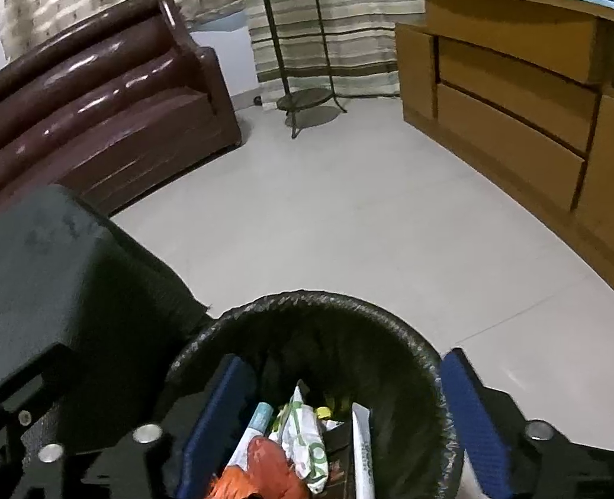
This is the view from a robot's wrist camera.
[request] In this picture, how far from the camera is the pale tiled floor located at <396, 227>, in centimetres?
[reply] 108.0
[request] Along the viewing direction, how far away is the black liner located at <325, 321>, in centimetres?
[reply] 29.3
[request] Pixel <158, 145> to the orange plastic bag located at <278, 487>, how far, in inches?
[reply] 62.8
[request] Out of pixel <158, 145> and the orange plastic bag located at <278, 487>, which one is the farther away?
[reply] pixel <158, 145>
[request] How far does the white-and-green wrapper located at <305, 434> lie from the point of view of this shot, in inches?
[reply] 10.9
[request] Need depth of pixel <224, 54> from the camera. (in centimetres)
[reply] 195.6
